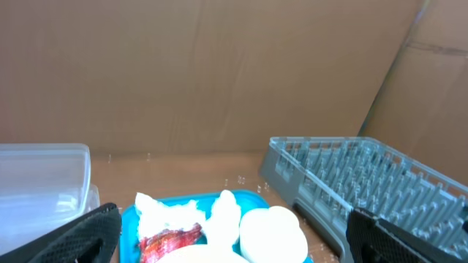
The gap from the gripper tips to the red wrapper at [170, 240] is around 32.9 centimeters.
